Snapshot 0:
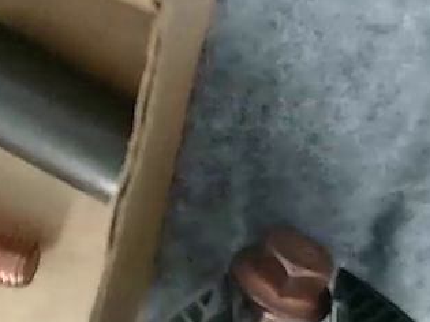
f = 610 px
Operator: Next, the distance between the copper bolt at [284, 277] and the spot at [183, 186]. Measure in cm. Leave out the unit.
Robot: 2.6
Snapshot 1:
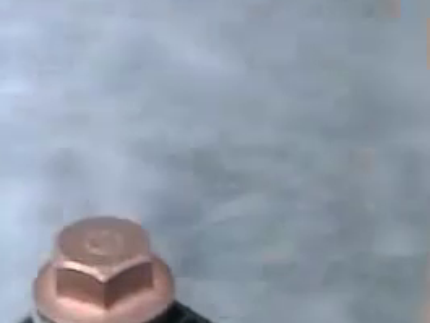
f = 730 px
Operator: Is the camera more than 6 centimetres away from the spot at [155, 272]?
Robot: yes
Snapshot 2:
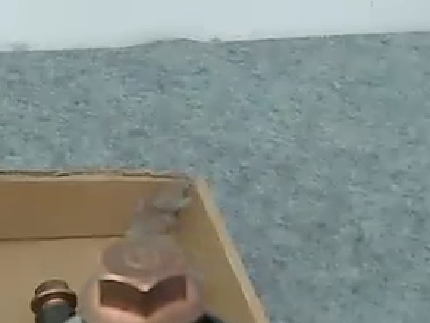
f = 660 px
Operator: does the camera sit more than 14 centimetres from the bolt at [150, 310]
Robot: no
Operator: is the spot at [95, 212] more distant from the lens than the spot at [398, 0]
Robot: no
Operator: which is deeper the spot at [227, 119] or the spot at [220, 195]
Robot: spot at [227, 119]
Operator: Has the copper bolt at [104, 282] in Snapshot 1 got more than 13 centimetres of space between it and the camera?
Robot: no
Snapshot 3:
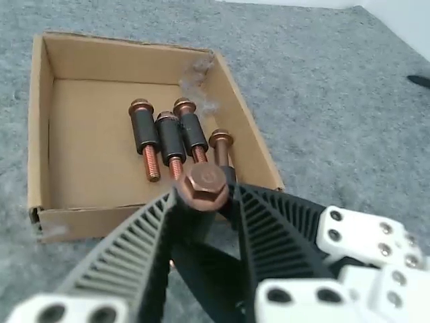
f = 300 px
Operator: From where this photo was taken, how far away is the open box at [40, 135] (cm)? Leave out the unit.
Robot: 18.3
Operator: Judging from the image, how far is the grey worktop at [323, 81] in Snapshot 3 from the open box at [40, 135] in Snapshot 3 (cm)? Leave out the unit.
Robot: 35.4
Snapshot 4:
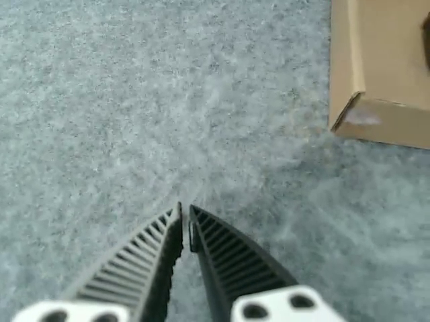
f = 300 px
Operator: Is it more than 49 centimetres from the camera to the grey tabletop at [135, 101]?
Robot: no
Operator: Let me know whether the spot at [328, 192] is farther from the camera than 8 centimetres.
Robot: yes
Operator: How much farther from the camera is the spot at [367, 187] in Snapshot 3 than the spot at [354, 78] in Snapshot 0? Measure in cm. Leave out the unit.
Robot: 18.6
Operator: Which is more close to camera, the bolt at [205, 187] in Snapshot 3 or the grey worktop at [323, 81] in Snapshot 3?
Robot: bolt
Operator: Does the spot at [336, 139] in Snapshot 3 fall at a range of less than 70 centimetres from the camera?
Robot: yes
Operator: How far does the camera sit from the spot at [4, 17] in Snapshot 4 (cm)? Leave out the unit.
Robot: 24.4
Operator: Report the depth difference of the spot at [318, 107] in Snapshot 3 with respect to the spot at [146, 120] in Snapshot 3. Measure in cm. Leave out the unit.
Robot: 12.1
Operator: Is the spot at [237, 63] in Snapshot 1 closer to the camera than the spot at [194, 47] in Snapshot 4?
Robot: yes
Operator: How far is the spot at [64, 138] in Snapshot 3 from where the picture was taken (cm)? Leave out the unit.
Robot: 22.4
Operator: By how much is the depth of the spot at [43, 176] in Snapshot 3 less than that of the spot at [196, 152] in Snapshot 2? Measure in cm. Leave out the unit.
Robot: 25.0
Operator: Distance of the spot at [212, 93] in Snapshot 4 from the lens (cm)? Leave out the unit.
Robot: 20.1
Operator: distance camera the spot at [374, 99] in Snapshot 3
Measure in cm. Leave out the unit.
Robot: 42.1
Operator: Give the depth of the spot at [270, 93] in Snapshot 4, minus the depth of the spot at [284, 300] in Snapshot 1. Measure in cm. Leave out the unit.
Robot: 3.4
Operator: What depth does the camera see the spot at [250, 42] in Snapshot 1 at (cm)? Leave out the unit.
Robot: 17.1
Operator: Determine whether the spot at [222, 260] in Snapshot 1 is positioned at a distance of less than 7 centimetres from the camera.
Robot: no
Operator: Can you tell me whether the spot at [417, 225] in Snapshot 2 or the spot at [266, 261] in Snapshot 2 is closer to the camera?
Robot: spot at [266, 261] in Snapshot 2
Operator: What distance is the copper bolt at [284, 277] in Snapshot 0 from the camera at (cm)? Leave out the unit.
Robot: 10.6
